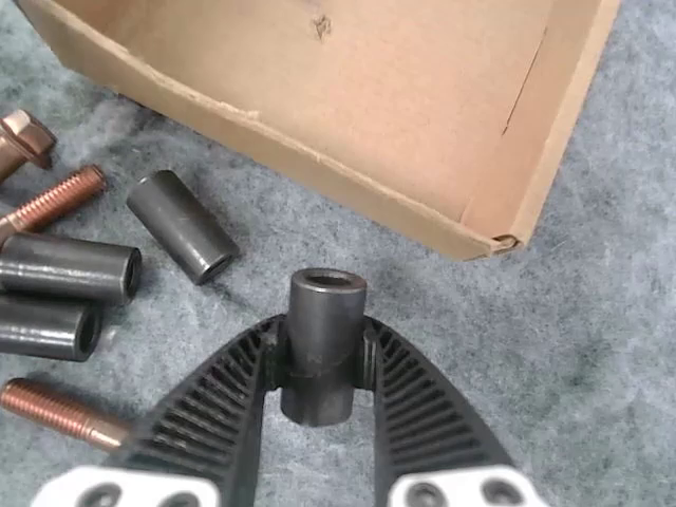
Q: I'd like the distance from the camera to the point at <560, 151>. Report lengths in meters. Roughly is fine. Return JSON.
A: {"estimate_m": 0.14}
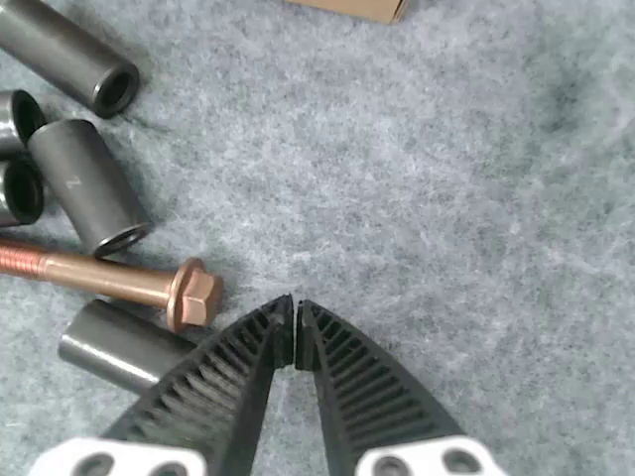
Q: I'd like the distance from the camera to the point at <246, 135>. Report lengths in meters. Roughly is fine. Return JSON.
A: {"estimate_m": 0.13}
